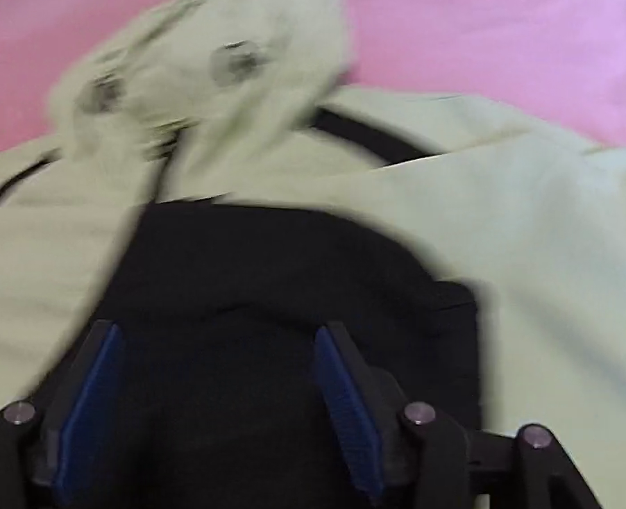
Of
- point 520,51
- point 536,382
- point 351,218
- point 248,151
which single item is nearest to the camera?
point 536,382

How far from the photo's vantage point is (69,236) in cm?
21.9

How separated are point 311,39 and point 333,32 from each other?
0.71 inches

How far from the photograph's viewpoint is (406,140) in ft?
0.762

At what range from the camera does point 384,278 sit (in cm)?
18.4

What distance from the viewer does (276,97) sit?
10.05 inches

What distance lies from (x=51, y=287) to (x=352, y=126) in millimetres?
195

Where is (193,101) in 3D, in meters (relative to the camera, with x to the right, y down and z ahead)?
(-0.082, -0.109, 0.279)

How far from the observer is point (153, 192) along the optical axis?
232 mm

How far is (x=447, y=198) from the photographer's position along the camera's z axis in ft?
0.690

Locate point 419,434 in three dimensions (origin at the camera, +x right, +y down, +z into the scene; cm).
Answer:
(2.2, 3.5, 7.7)

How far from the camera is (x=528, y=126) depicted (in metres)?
0.220

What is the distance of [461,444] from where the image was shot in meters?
0.074

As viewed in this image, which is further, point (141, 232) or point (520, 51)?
point (520, 51)

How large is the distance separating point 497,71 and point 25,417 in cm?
34.6

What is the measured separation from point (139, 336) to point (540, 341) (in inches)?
7.01

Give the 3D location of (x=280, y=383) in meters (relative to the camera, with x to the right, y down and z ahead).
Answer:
(-0.011, 0.050, 0.160)

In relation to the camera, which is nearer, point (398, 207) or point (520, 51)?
point (398, 207)

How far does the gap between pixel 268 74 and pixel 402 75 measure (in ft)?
0.334

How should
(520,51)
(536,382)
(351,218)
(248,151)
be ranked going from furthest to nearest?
1. (520,51)
2. (248,151)
3. (351,218)
4. (536,382)

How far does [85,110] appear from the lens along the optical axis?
10.54 inches

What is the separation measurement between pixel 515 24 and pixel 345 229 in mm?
301

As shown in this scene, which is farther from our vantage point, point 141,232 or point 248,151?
point 248,151
